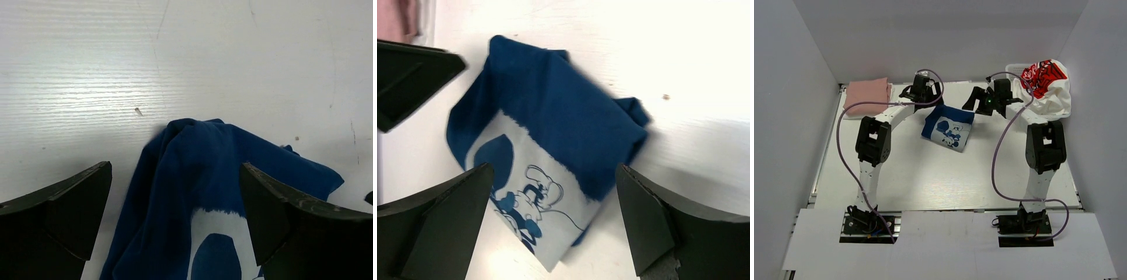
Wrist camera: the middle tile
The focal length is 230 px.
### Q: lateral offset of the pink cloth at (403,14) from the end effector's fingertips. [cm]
26.7 centimeters left

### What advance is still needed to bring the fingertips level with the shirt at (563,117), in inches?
~3.1 inches

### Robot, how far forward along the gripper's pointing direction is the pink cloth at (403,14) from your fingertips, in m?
~0.327 meters

